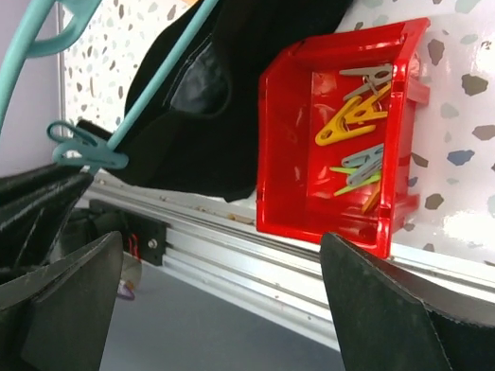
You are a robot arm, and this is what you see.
Question: If the gripper stays where it is, which is closer to its fingertips, the teal clip seen at column 85, row 144 or the yellow clip seen at column 362, row 112?
Answer: the teal clip

Question: Okay, so there's the red tray seen at column 304, row 88. Is the teal clip seen at column 85, row 144 farther from the camera than that, or closer?
Answer: closer

Question: Hey, is the red tray seen at column 304, row 88 off to the right of your fingertips?
Answer: yes

